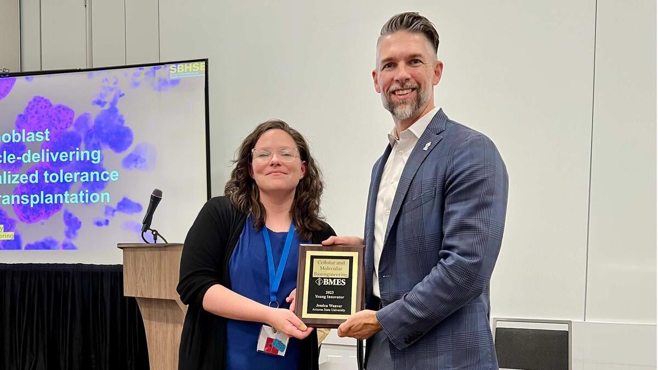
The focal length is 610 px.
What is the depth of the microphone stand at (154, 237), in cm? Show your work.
Edge pixels: (141, 238), (165, 239)
Real span parallel to the image plane ≈ 15.3 cm
Span in the image = √((165 − 141)² + (239 − 238)²) = 24 px
Distance = focal length × real span ÷ span in the image = 610 × 15.3 ÷ 24 = 388.9 cm
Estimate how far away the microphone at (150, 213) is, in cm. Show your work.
Edge pixels: (159, 189), (143, 232)
Real span parallel to the image plane ≈ 29.2 cm
Span in the image = √((159 − 143)² + (232 − 189)²) = 46 px
Distance = focal length × real span ÷ span in the image = 610 × 29.2 ÷ 46 = 387.2 cm
